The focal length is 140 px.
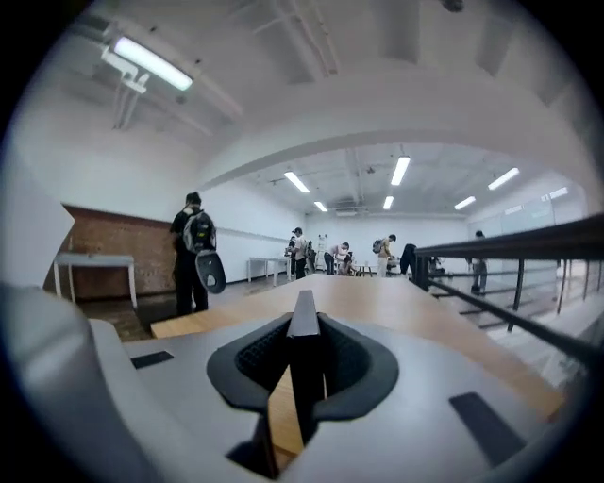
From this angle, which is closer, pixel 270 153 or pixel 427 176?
pixel 270 153

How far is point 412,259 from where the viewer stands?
7.351ft

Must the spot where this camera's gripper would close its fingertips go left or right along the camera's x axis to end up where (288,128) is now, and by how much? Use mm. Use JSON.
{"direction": "left", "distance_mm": 222}

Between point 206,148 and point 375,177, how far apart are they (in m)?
4.813

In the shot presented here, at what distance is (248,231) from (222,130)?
276.6 cm

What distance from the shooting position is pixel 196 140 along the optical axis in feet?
7.647

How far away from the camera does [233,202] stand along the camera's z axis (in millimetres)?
3610

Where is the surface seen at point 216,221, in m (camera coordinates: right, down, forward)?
(-2.243, -0.556, 3.234)

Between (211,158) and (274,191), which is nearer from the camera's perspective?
(211,158)

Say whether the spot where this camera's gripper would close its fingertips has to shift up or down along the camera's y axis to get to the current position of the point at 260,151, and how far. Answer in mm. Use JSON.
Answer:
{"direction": "up", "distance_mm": 1340}

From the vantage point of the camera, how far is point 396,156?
119.64 inches

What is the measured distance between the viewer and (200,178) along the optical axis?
2.418 metres

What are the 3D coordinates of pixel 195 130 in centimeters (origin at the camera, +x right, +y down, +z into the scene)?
(-231.1, -237.5, 208.5)

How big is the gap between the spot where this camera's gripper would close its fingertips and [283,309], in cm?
45.2

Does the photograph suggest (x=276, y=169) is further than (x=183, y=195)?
Yes

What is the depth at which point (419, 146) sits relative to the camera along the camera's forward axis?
2476 mm

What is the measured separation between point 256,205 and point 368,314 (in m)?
4.535

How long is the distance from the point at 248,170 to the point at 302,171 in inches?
98.83

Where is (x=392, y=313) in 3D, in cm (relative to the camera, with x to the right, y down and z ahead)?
(31.5, 25.7, 44.2)

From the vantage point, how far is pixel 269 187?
4678mm

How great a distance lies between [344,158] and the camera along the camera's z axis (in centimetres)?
338.9

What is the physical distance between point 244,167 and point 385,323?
7.927ft

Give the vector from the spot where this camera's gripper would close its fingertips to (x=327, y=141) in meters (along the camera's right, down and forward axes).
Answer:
(0.249, -1.213, 1.298)

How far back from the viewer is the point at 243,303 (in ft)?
1.729

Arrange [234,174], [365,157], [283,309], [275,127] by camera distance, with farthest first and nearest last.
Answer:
1. [365,157]
2. [234,174]
3. [275,127]
4. [283,309]

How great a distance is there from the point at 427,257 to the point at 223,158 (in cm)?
312.7

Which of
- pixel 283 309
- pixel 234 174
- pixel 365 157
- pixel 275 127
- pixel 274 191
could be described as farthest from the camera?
pixel 274 191
